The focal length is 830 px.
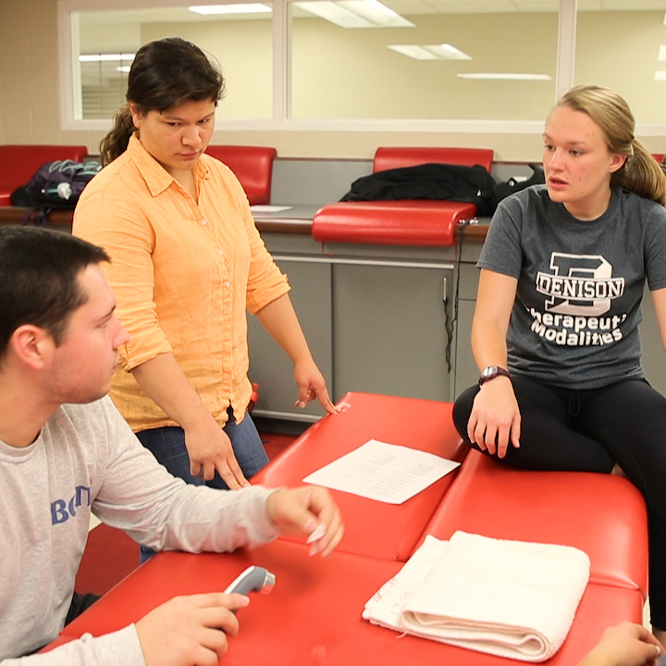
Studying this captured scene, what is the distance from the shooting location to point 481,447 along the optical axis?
5.44 feet

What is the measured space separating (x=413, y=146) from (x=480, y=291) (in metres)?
2.15

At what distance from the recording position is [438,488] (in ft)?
5.14

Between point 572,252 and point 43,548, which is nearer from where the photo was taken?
point 43,548

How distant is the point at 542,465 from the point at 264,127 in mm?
2907

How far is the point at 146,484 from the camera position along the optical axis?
127 centimetres

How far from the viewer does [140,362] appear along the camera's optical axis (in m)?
1.52

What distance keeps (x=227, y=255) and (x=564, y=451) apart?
79 centimetres

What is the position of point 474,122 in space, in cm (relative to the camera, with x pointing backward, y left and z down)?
(-379, -65, -96)

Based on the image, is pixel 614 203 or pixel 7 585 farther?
pixel 614 203

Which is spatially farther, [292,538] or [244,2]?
[244,2]

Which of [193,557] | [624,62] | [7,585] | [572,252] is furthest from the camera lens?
[624,62]

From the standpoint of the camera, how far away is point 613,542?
4.39ft

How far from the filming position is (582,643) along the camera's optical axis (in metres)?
1.05

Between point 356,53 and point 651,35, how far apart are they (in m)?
1.41

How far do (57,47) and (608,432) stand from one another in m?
3.86

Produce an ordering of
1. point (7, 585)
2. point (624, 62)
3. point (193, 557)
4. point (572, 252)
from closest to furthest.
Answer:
point (7, 585), point (193, 557), point (572, 252), point (624, 62)

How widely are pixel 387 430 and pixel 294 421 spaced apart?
5.38ft

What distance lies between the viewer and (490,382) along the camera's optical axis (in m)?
1.70

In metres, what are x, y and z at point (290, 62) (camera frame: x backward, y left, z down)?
(-4.11, 0.21, -1.34)

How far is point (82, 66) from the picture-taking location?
15.1 ft

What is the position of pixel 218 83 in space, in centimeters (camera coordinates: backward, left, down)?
(-164, 22, -49)

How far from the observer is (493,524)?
1.39 m
